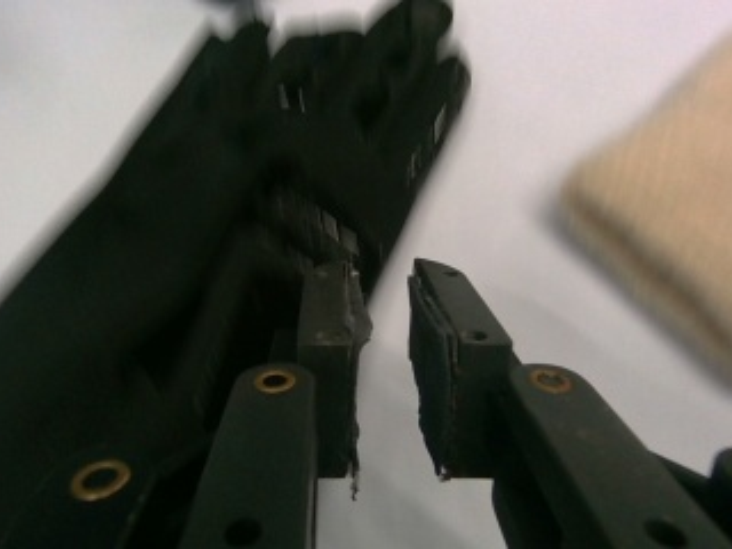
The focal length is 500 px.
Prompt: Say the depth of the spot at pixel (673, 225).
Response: 5.2 inches.

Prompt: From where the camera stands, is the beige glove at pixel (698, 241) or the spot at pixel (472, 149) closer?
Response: The beige glove at pixel (698, 241).

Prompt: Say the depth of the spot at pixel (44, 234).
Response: 6.2 inches.

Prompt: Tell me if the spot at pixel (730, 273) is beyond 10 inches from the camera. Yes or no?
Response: No.

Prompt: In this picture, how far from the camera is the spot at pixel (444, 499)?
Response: 4.9 inches.

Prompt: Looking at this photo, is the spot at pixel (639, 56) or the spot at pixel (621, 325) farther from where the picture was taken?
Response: The spot at pixel (639, 56).

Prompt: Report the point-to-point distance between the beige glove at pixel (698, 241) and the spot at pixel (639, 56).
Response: 3.8 inches.

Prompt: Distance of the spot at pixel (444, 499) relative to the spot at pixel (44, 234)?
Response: 5.8 inches.

